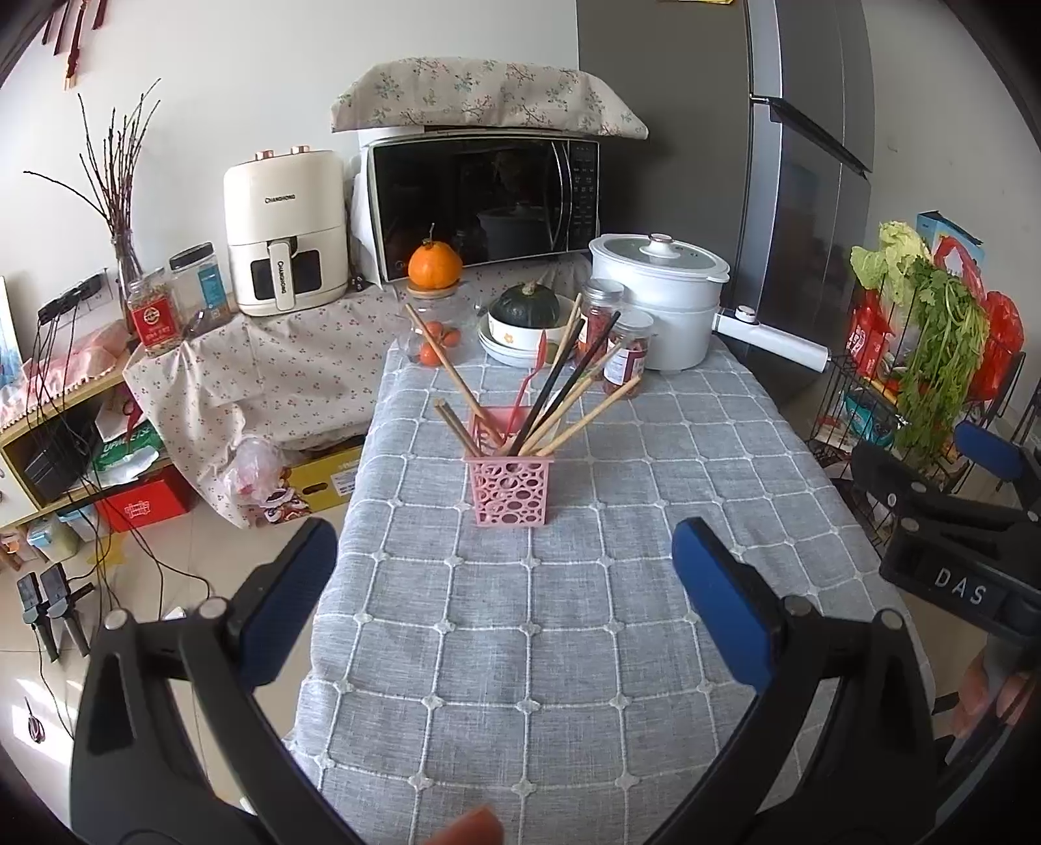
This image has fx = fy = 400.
Would carrying the green squash at (x=526, y=306) to the pink holder at (x=511, y=488) move it farther from the camera or closer to the camera?
closer
Moving the white electric pot at (x=674, y=280) toward the pink holder at (x=511, y=488): up or down, as seen in the picture?
down
To get to the green squash at (x=526, y=306), does the pink holder at (x=511, y=488) need to travel up or down in the frame?
up
As the image shows it, is the white electric pot at (x=674, y=280) left or right of the pink holder at (x=511, y=488)?
right
